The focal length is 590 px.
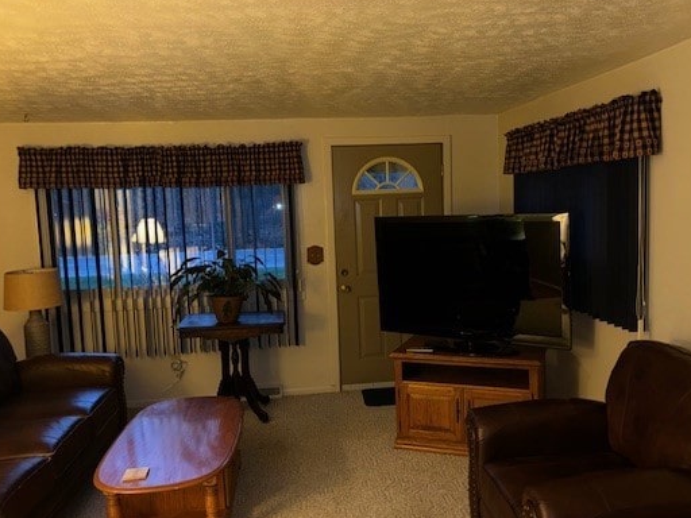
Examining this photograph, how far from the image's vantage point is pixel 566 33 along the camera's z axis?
7.53 ft

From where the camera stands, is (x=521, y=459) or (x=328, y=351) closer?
(x=521, y=459)

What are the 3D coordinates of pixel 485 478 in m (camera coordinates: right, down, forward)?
(0.58, 0.91, 2.43)

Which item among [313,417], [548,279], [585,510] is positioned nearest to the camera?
[585,510]

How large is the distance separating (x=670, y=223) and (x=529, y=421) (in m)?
1.10

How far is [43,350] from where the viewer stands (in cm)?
413

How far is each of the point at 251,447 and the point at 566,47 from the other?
290cm

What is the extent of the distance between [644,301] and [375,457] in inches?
69.3

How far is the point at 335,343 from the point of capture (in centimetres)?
471

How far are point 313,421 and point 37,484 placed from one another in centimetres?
191

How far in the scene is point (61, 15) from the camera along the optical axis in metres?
1.94

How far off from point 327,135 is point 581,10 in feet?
8.85

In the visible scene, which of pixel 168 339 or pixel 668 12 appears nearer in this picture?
pixel 668 12

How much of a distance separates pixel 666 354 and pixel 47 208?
4.09 meters

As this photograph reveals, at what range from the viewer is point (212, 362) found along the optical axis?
4685mm

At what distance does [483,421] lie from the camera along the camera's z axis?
251 centimetres

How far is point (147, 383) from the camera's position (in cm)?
465

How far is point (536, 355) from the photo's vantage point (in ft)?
11.2

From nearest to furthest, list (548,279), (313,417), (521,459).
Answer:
(521,459) < (548,279) < (313,417)

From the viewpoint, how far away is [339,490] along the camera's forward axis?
3167mm

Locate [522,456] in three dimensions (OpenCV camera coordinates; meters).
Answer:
(0.75, 0.84, 2.47)

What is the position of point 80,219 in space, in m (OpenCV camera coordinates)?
(-1.93, -0.29, 4.42)

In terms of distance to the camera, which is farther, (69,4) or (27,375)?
(27,375)
